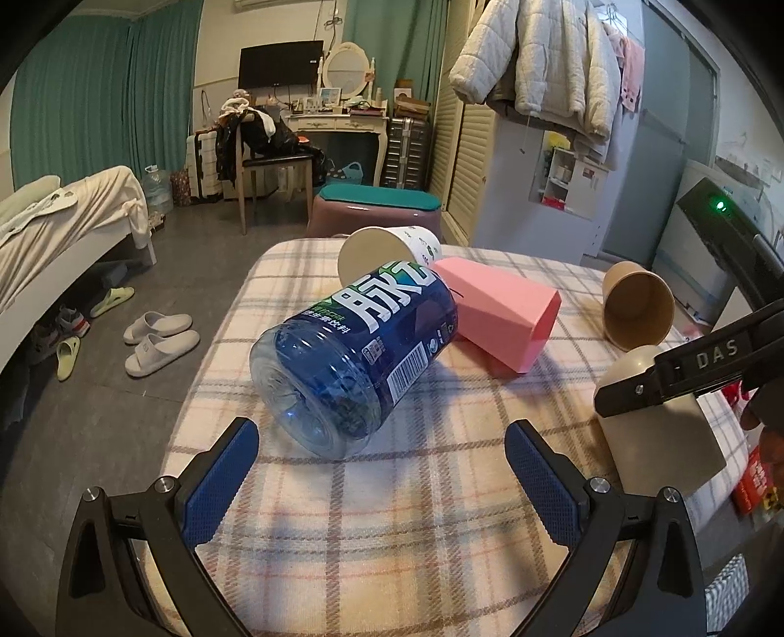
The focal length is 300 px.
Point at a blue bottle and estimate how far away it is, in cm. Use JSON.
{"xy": [330, 372], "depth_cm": 11.3}
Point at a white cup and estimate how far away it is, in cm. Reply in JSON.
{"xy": [371, 246], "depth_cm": 21.8}
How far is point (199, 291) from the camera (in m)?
1.132
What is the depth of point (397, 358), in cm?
13.6
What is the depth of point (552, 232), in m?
1.163
